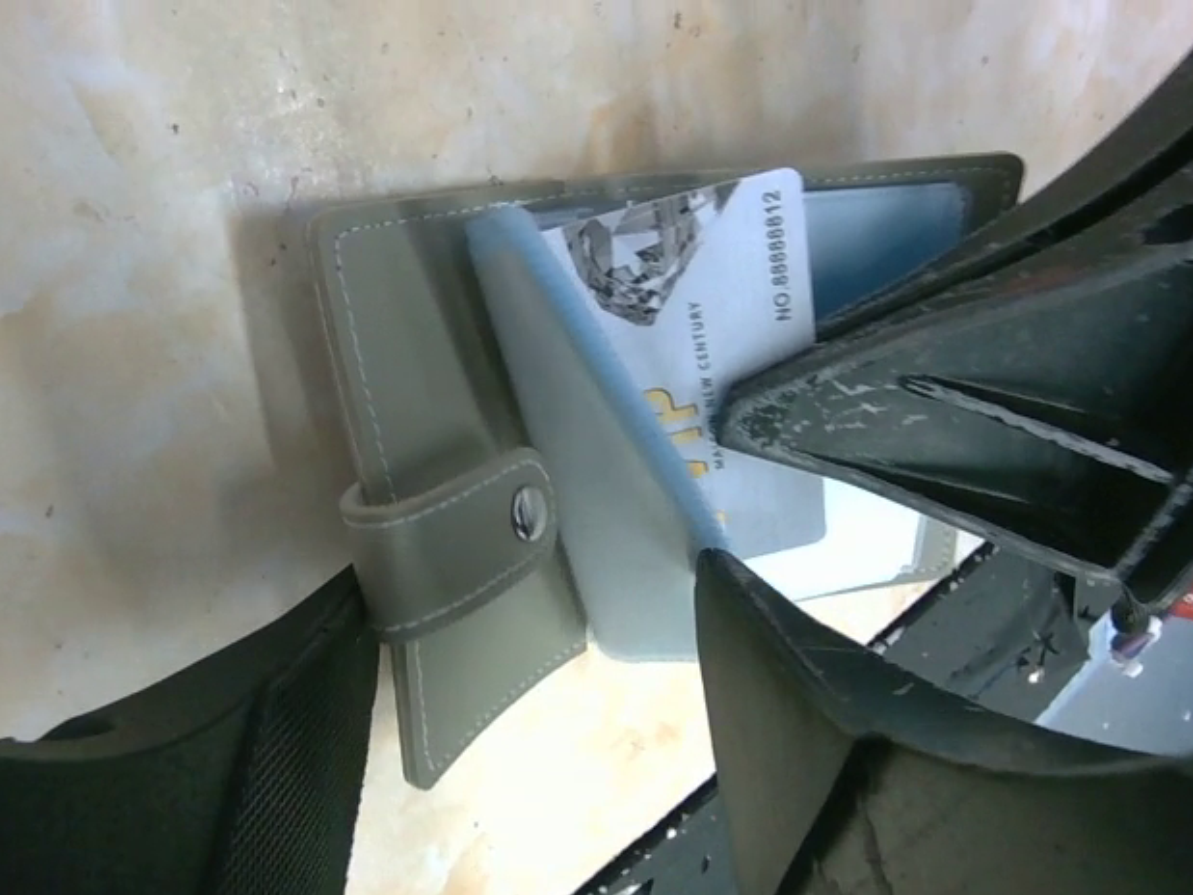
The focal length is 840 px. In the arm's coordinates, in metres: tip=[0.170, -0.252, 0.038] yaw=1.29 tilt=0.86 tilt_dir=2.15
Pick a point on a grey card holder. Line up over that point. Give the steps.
Grey card holder: pixel (450, 510)
Spot straight below the gripper: (545, 571)
Offset right in the image: about -0.023 m
Offset up in the image: about 0.017 m
Image right, in the arm's axes = (cos(yaw), sin(yaw)) = (cos(1.29), sin(1.29)) = (0.277, 0.961)
Image up, in the arm's axes = (-sin(yaw), cos(yaw)) = (-0.961, 0.277)
Move = offset right * image right + offset up * image up = -0.023 * (0.277, 0.961) + 0.017 * (-0.961, 0.277) = (-0.023, -0.017) m
New position = tip + move = (0.170, -0.252) + (-0.023, -0.017) = (0.147, -0.269) m
Distance to move = sqrt((-0.023)^2 + (-0.017)^2) = 0.029 m
Lined up before moving (within 0.02 m)? 0.029 >= 0.02, so no
